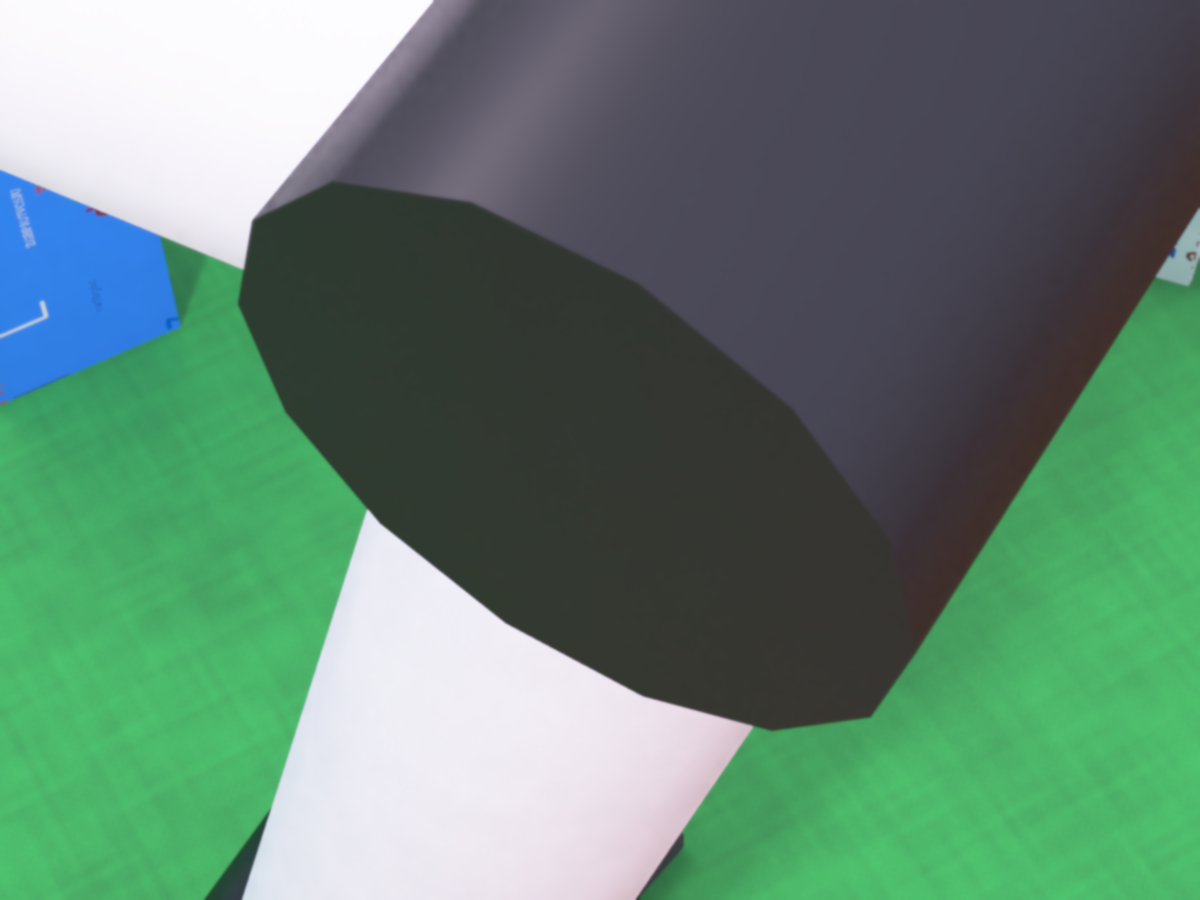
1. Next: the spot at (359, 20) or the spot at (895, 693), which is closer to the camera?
spot at (359, 20)
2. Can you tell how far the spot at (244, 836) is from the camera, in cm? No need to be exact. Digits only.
100
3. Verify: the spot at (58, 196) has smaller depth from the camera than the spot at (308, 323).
No.
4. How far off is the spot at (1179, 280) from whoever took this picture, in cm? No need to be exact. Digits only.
110
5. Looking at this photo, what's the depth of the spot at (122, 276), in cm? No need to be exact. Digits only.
107
